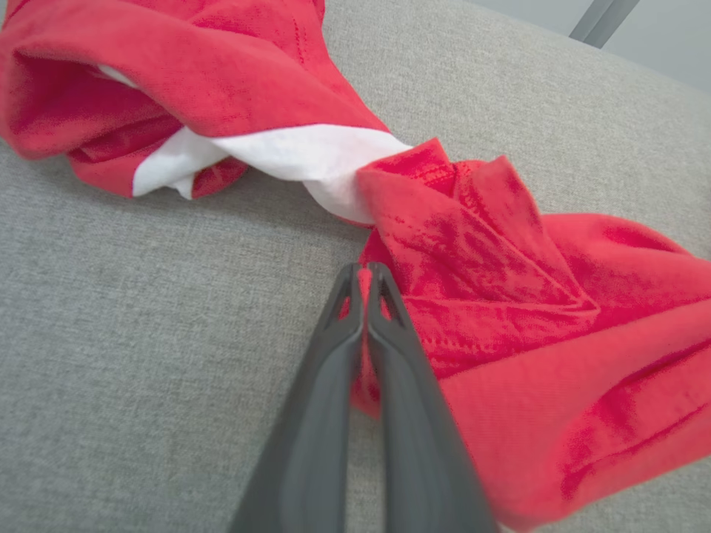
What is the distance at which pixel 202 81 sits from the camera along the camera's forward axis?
10.2cm

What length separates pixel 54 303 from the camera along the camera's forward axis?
122 mm

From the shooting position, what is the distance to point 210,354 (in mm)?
127

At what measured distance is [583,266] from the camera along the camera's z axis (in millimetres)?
119

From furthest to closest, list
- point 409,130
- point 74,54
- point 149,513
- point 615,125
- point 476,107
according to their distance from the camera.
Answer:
point 615,125
point 476,107
point 409,130
point 149,513
point 74,54

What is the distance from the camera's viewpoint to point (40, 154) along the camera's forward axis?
0.369 feet

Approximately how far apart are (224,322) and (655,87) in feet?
1.327

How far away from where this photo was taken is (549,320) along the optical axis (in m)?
0.111

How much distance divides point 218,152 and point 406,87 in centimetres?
13.7

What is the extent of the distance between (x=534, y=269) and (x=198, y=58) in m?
0.119

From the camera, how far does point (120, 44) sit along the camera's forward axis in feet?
0.297

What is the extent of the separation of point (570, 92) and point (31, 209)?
321 mm

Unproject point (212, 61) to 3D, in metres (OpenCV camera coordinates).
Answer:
(-0.042, -0.061, 0.104)

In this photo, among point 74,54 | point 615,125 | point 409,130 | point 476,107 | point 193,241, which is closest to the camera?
point 74,54

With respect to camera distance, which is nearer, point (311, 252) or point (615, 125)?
point (311, 252)

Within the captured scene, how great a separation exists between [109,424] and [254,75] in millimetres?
120

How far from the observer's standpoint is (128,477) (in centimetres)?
11.0

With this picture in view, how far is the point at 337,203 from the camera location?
0.431 feet

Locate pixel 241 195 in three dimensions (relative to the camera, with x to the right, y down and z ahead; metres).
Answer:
(-0.049, -0.031, 0.153)

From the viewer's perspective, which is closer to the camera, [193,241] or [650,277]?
[650,277]

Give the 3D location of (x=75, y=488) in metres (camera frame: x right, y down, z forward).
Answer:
(-0.085, 0.068, 0.106)

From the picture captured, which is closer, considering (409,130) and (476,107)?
(409,130)

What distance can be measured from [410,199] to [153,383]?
0.342 feet
